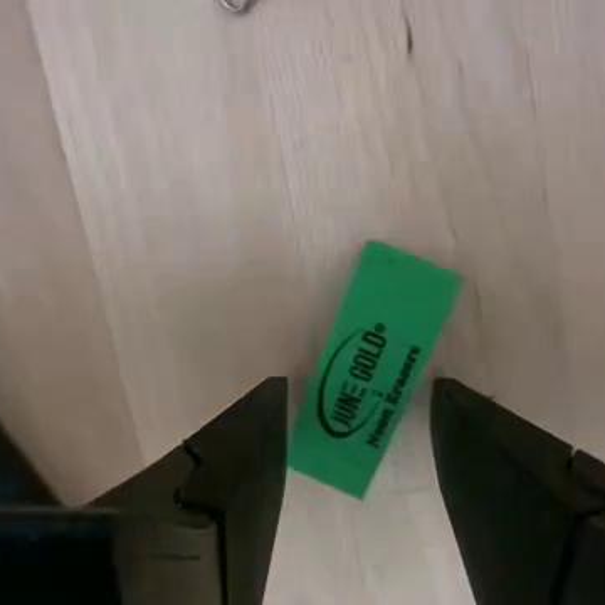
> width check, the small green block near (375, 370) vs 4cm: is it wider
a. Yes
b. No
b. No
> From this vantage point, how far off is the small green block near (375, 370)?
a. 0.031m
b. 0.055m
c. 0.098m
c. 0.098m
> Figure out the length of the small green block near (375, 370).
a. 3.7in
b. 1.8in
b. 1.8in
